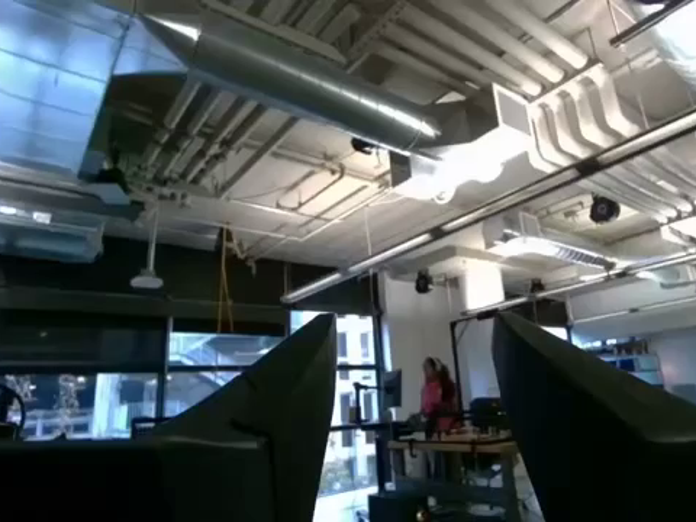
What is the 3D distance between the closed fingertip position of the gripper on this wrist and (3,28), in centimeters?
231.1

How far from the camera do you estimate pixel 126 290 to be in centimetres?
416.9

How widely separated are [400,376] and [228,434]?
176.19 inches

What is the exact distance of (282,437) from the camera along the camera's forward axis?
2.59 inches

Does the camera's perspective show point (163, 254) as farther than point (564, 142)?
Yes

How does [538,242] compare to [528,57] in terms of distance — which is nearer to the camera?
[528,57]

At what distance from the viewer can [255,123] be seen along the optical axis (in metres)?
2.88

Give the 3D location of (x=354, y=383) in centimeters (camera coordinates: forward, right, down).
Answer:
(456.1, 7.0, 118.1)

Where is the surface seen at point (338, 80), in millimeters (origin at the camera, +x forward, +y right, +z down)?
(2184, -40, -833)

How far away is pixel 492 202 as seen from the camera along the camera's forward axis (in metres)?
2.93

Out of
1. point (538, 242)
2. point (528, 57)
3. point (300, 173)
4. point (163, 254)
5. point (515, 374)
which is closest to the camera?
point (515, 374)

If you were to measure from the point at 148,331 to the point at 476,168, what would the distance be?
308.4 centimetres

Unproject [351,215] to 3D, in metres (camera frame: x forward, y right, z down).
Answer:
(4.074, 0.038, -0.392)

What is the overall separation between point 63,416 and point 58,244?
1.29 metres

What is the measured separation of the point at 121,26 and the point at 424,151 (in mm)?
1477

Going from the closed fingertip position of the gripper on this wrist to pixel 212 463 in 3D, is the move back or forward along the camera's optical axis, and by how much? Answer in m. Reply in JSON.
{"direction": "back", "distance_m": 0.062}

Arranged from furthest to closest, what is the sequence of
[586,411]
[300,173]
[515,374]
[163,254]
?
[163,254], [300,173], [515,374], [586,411]

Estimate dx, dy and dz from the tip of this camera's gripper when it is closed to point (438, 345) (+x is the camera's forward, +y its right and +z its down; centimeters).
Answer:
(475.4, 93.0, 86.3)

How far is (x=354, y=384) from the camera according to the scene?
4.55 meters

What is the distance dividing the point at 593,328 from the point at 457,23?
3537 mm

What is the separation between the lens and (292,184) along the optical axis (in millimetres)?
3672

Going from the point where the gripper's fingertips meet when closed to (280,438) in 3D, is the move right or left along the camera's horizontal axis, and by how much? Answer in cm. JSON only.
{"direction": "left", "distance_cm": 2.7}

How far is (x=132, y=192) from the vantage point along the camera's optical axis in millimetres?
3466

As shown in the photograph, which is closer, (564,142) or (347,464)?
(564,142)

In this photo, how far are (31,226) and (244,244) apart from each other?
1.69 metres

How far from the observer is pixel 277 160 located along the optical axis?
11.031 feet

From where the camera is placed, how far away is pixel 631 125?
2346 mm
